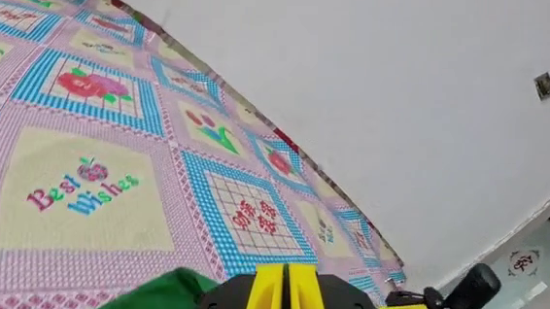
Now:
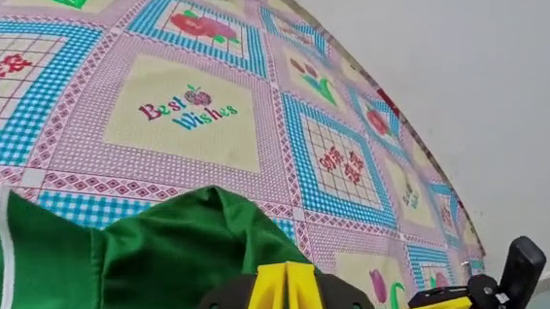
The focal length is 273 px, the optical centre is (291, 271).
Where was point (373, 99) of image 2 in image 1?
[271, 140]
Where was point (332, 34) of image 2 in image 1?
[224, 78]
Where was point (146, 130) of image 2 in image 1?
[39, 224]
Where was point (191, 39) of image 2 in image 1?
[80, 101]
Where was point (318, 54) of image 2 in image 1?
[212, 102]
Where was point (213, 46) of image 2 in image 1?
[104, 107]
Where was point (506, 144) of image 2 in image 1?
[405, 159]
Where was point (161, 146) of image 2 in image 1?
[59, 241]
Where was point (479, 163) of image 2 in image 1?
[382, 182]
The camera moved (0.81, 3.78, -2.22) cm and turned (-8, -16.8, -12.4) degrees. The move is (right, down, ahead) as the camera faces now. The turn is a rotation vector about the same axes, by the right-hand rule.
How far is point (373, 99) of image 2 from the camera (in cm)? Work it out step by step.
In image 1: (271, 140)
Lens distortion: too large to triangulate
Depth by eye ≈ 79.7 cm
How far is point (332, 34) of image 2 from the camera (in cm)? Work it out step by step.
In image 1: (224, 78)
Lens distortion: too large to triangulate
Depth by eye ≈ 71.4 cm
